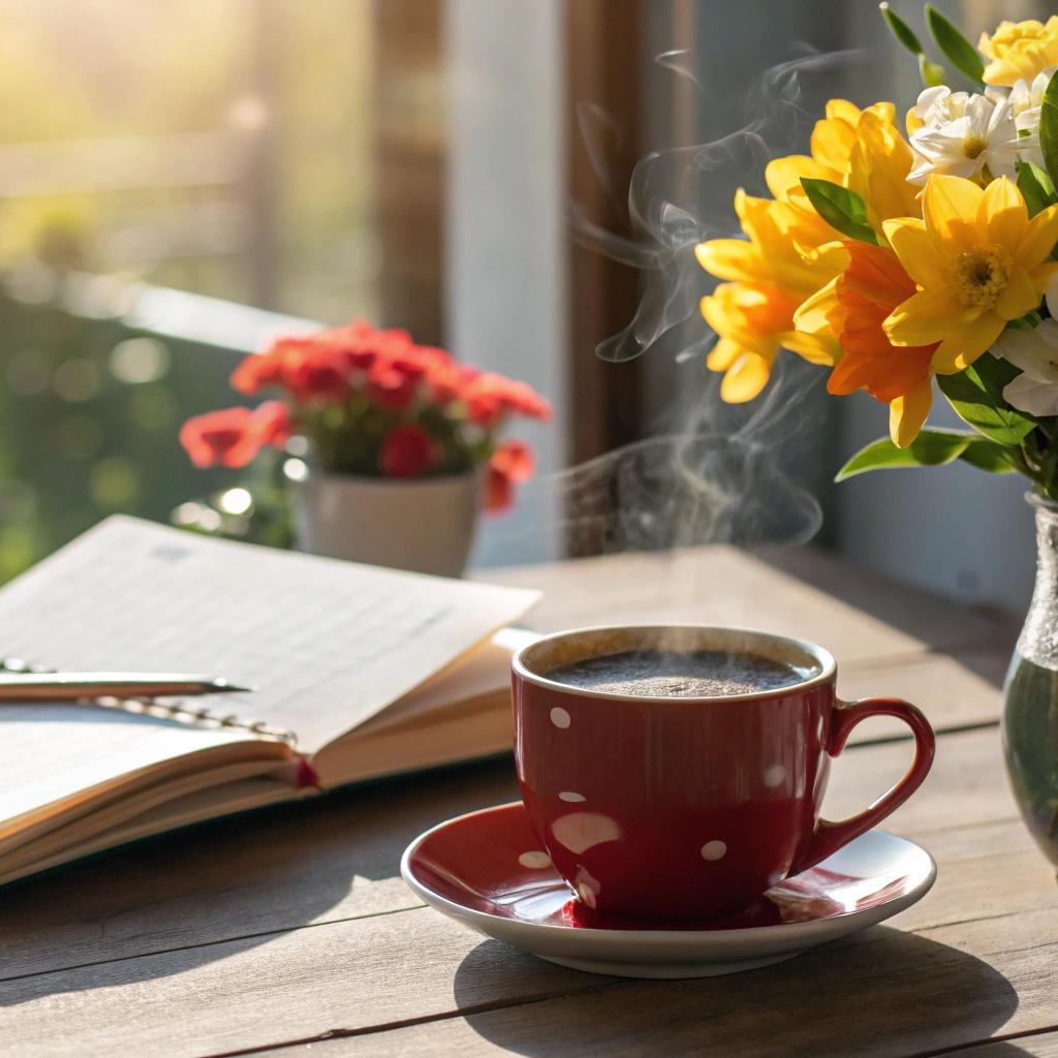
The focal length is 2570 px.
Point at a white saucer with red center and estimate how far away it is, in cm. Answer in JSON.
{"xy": [593, 942], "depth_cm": 70.5}
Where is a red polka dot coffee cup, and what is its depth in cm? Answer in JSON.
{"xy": [689, 761], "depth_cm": 70.8}
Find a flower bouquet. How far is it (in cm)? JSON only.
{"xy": [375, 442], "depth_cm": 113.1}
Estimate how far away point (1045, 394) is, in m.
0.720
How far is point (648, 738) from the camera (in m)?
0.709
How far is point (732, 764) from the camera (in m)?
0.709
